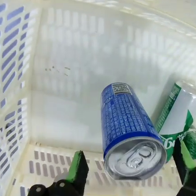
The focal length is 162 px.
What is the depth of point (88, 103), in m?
0.241
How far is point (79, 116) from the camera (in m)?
0.250
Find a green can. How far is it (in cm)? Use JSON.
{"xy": [179, 116], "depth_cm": 21.0}
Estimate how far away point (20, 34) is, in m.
0.140
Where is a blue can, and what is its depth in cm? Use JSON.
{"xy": [129, 130], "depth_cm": 12.3}
